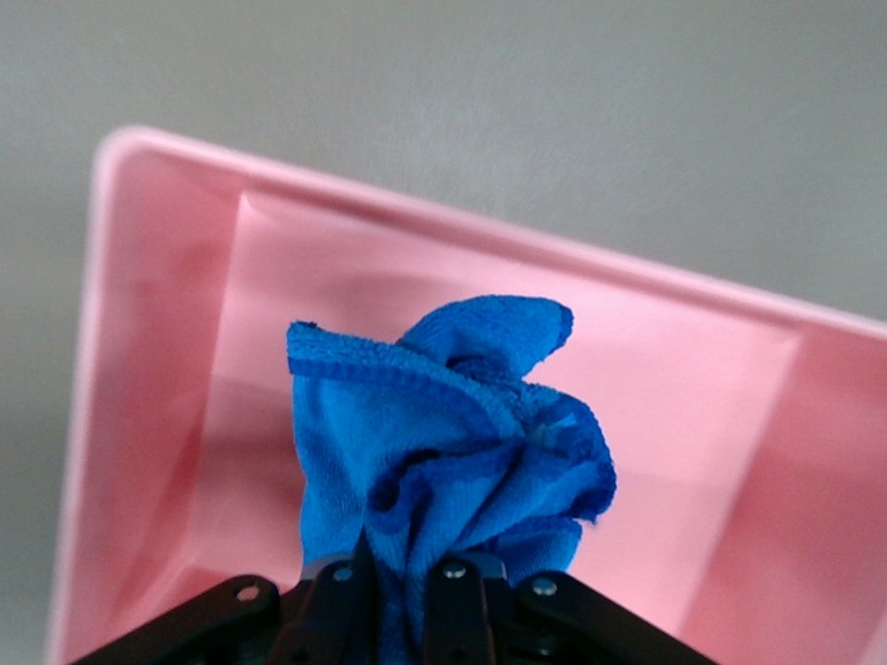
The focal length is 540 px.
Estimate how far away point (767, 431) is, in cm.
28.3
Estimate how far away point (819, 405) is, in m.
0.255
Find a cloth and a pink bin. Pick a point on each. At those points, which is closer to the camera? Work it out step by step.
Cloth: pixel (430, 449), depth: about 15.1 cm
Pink bin: pixel (738, 398), depth: about 29.1 cm
Depths: 15.1 < 29.1
Answer: cloth
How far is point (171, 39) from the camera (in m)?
0.239
